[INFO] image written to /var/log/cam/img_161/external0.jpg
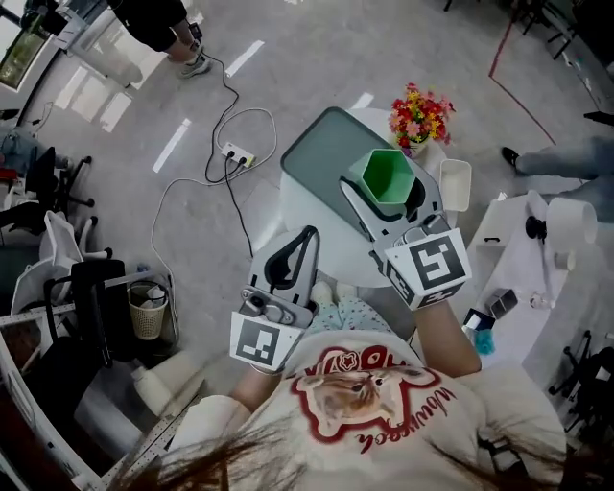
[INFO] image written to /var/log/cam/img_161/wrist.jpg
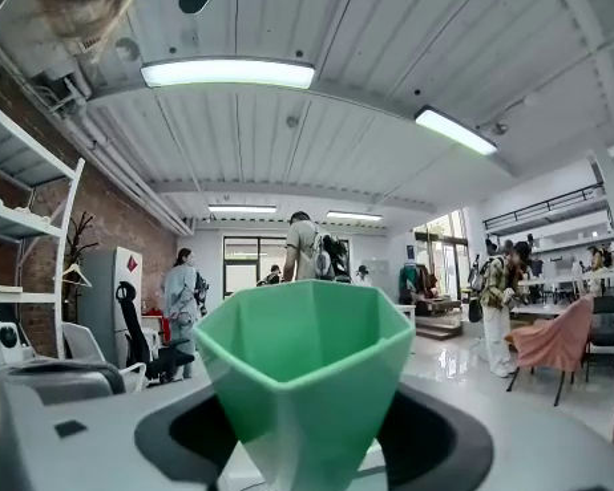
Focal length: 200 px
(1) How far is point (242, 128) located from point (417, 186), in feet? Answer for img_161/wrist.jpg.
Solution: That's roughly 10 ft.
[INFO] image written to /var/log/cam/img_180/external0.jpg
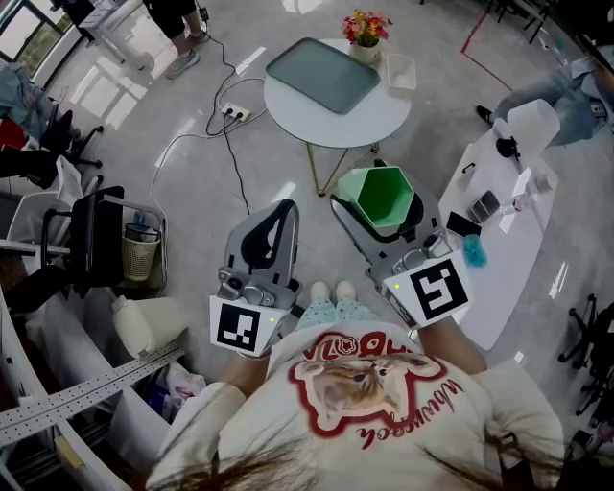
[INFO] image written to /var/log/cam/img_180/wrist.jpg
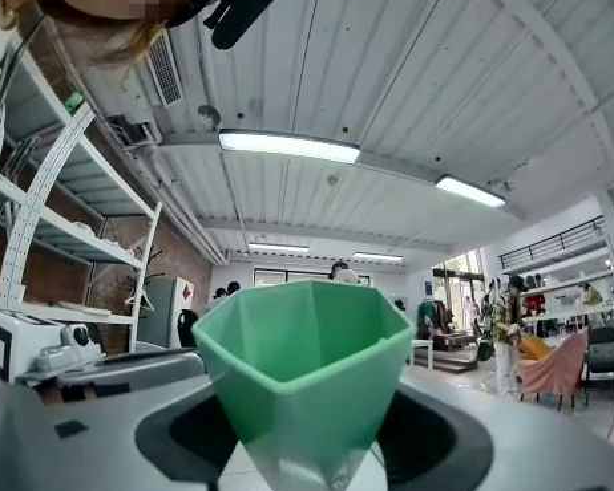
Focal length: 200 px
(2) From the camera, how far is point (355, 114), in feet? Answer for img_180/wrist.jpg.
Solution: Its depth is about 6 ft.
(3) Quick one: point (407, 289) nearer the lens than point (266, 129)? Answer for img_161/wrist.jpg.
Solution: no
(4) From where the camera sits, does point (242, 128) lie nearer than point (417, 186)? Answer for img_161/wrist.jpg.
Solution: yes
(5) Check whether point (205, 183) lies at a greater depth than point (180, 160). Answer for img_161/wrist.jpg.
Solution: yes
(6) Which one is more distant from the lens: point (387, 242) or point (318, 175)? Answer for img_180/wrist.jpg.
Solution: Point (387, 242) lies farther out.
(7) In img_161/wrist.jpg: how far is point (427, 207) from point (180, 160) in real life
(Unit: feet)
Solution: About 16 ft apart.
